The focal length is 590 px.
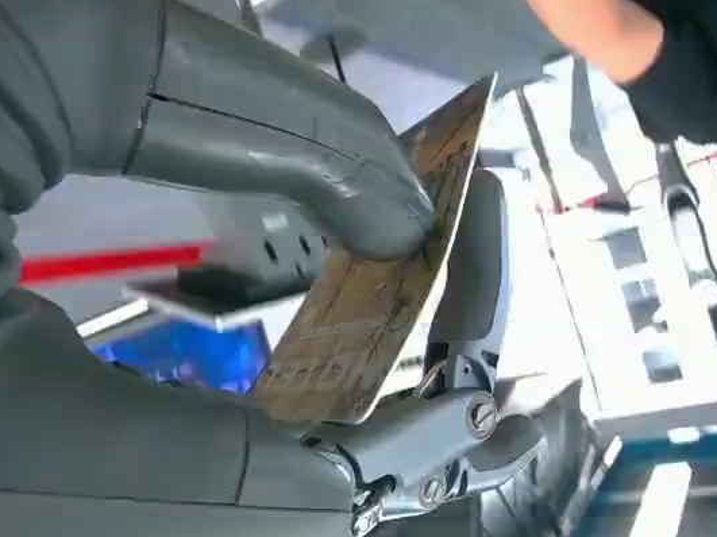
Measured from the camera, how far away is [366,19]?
236.0 cm

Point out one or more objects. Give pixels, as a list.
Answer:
- tan patterned card (386,273)

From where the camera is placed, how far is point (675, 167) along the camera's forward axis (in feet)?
5.184

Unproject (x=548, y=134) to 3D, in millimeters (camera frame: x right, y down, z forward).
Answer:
(1206, -850, 3608)

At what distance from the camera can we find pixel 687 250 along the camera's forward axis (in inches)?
61.55

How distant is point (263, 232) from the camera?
1.248 metres

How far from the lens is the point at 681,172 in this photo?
1568 millimetres

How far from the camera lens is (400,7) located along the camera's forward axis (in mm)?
2326

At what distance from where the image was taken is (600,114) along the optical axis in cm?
307.7

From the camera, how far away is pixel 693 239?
155.1cm
